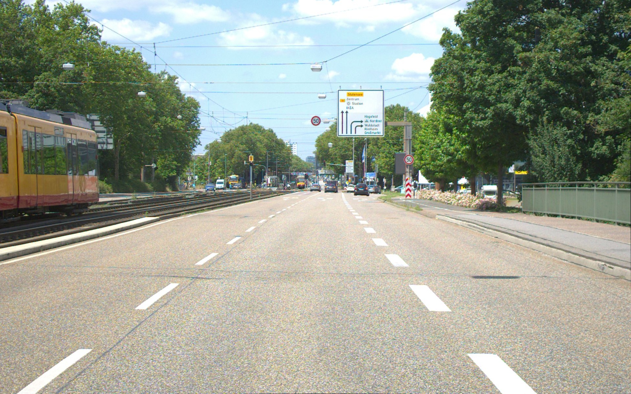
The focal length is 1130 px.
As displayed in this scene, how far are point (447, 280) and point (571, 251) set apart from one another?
564cm

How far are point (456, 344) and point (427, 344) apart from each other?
0.96ft

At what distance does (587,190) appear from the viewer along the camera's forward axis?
35.6 metres

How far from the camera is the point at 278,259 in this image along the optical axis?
20.3 metres

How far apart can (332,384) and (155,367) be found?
1.60 m

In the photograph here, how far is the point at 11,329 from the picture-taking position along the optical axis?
10.9 metres

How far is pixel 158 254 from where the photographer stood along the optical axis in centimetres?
2089

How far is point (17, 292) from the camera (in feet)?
46.6

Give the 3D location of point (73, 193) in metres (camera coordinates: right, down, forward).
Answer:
(-8.33, 0.03, 39.01)

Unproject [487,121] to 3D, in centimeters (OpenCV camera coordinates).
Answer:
(701, -285, 4526)

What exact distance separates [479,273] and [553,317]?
5.24 m

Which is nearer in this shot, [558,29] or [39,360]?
[39,360]

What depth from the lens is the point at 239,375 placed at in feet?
28.3

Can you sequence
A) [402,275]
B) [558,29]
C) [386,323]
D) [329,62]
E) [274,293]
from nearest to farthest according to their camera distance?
[386,323] < [274,293] < [402,275] < [558,29] < [329,62]

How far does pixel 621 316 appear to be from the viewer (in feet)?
40.7

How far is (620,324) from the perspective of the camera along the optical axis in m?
11.7

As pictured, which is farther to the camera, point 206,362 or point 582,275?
point 582,275

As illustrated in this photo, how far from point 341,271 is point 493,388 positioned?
9.91 meters

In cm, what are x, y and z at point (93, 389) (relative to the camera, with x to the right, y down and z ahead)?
(-156, 139, 802)

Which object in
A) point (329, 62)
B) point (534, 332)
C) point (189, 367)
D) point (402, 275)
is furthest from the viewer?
point (329, 62)

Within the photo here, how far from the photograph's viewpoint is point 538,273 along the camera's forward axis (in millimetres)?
17641

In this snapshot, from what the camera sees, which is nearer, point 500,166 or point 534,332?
point 534,332

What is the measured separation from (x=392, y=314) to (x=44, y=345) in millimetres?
4280
